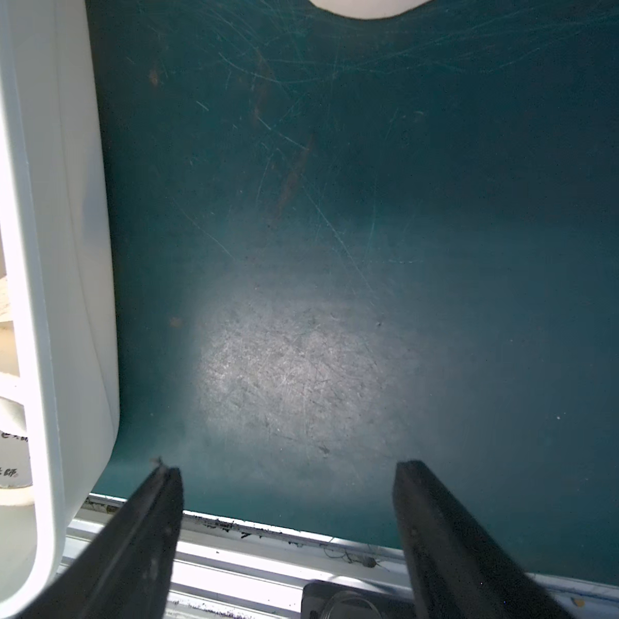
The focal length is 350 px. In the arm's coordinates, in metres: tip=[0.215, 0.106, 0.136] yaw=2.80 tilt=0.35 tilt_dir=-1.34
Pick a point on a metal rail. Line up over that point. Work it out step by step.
Metal rail: pixel (269, 542)
Where the gripper would land: (319, 348)
Error right in the image ≈ -0.034 m
Error up in the image ≈ -0.143 m
Image right, in the arm's axes = (cos(yaw), sin(yaw)) = (cos(2.80), sin(2.80)) = (-0.942, 0.335)
Image up, in the arm's axes = (-sin(yaw), cos(yaw)) = (-0.335, -0.942)
Move = error right × image right + error up × image up = -0.034 × (-0.942, 0.335) + (-0.143) × (-0.335, -0.942) = (0.080, 0.123) m
Target = tip + move = (0.215, 0.106) + (0.080, 0.123) = (0.295, 0.229) m
Length of the move = √(0.080² + 0.123²) = 0.147 m
Lined up before moving (within 0.02 m)? 0.147 ≥ 0.02, so no
